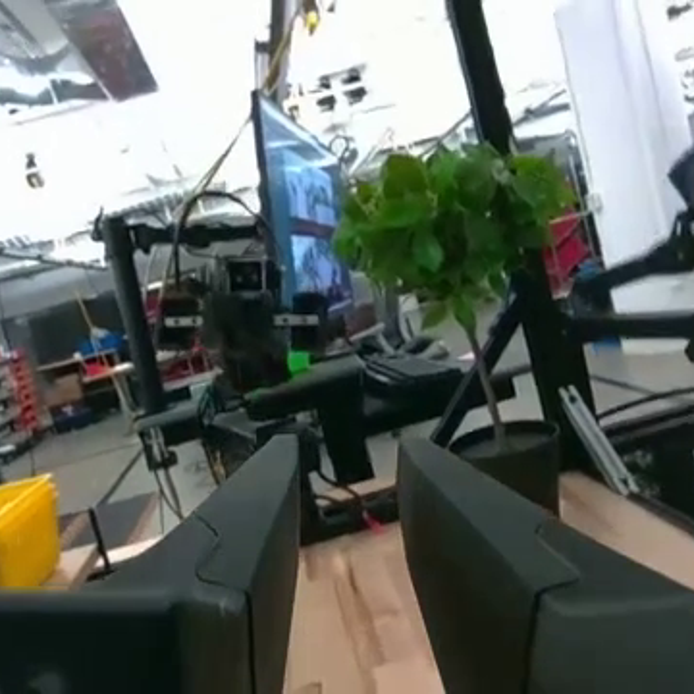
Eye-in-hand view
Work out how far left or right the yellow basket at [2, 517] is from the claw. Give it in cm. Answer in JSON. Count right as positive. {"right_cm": -22.4}
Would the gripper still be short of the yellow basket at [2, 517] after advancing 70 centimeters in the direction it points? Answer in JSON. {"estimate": false}
